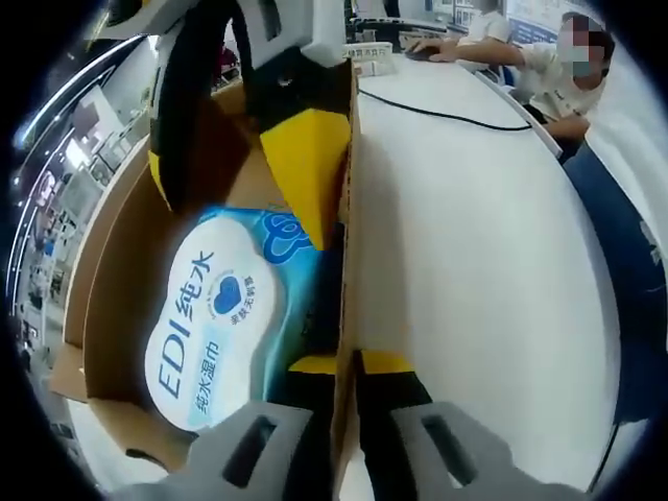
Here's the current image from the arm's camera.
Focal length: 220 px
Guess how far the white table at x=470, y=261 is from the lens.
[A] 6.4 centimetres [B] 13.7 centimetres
B

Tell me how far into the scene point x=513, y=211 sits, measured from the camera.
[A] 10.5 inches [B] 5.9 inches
B

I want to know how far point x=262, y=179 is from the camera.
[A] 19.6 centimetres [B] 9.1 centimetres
A

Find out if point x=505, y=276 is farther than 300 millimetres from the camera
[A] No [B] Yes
A

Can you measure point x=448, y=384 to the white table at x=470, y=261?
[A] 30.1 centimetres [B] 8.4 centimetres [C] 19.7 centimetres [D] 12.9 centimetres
B

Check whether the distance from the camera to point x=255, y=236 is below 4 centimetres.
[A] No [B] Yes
A

